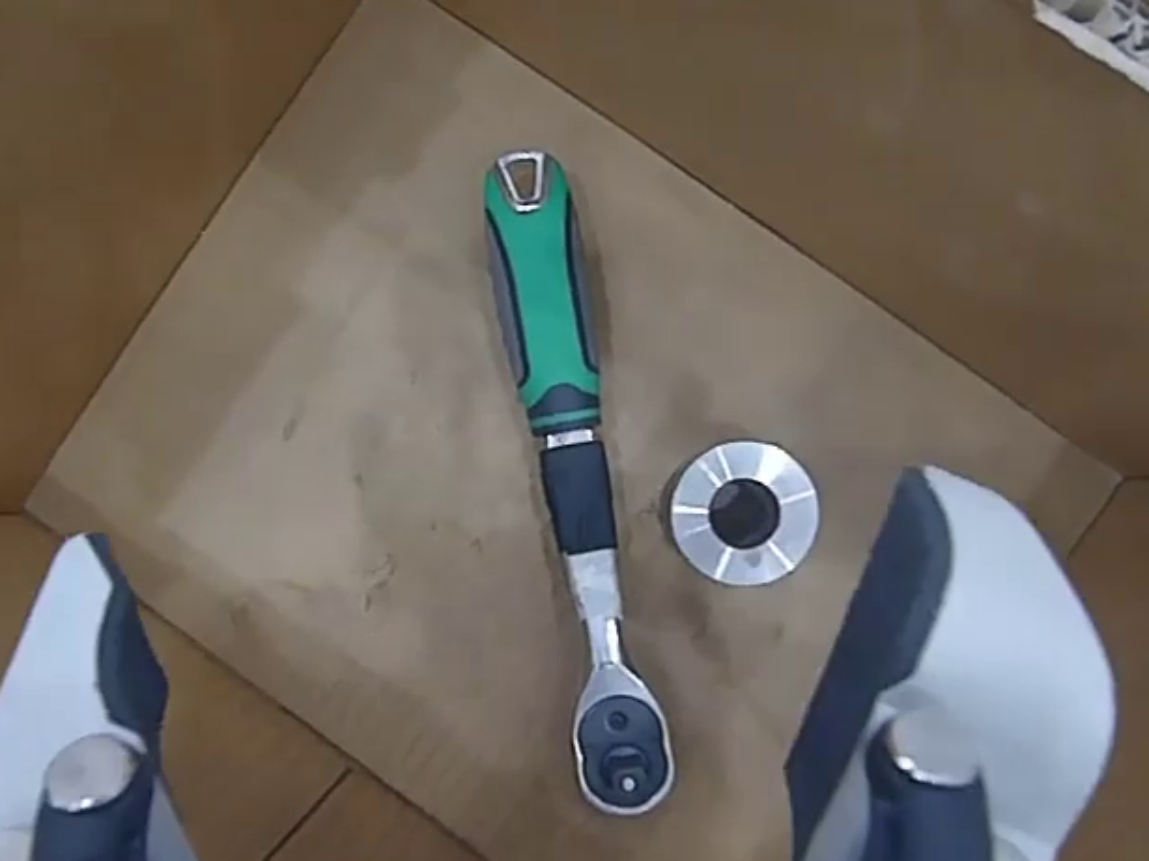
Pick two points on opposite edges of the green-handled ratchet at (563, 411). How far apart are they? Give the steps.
Physical span ~ 20.3 cm
Edge pixels: (518, 151), (633, 812)
Span in pixels = sqrt((633 - 518)**2 + (812 - 151)**2) = 671 px
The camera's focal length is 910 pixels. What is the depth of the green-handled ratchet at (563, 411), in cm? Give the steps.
Depth = focal length * physical span / span in pixels = 910 * 20.3 / 671 = 27.5 cm
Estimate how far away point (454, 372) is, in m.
0.296
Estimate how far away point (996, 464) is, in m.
0.283
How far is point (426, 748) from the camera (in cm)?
29.6
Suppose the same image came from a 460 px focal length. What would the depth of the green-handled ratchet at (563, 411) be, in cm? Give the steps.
Depth = focal length * physical span / span in pixels = 460 * 20.3 / 671 = 13.9 cm
